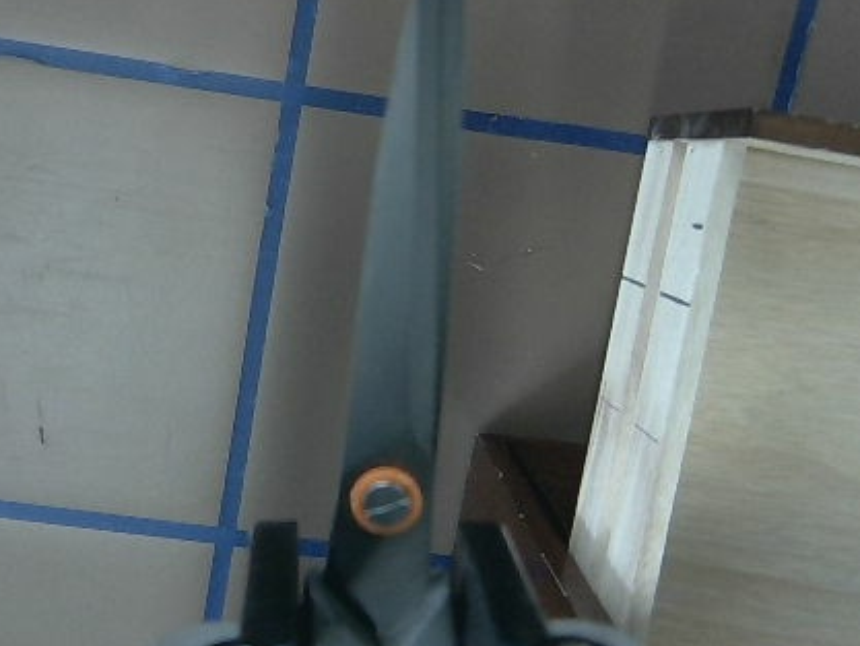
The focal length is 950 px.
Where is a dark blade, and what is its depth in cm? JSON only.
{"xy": [376, 570], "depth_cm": 15.0}
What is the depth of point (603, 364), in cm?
50.1
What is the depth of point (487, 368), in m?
0.50
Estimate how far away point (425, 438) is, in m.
0.15
